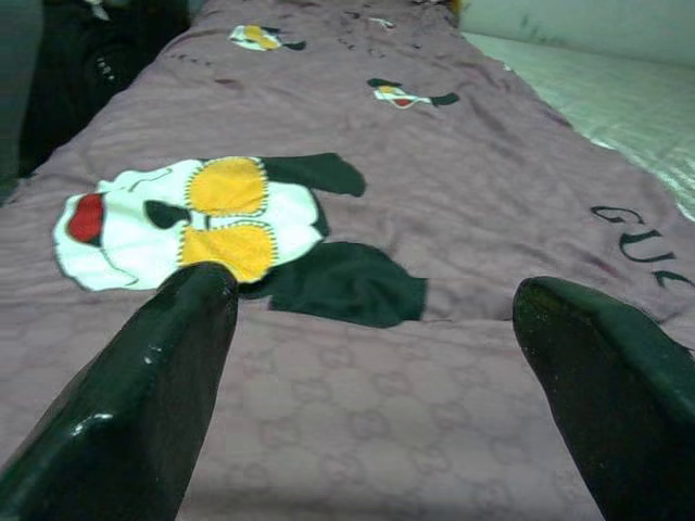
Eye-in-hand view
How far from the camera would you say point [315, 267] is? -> ~29.3 centimetres
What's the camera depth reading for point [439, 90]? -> ~68.9 centimetres
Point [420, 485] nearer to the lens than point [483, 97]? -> Yes
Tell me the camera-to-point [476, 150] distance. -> ~50.2 centimetres
